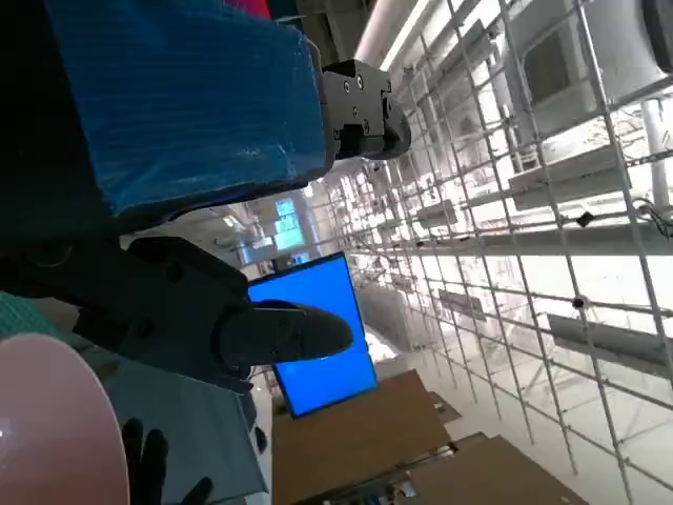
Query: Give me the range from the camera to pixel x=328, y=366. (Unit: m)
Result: 1.61
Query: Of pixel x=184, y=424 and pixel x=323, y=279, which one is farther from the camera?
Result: pixel x=323, y=279
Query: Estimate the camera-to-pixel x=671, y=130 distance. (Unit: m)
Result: 2.25
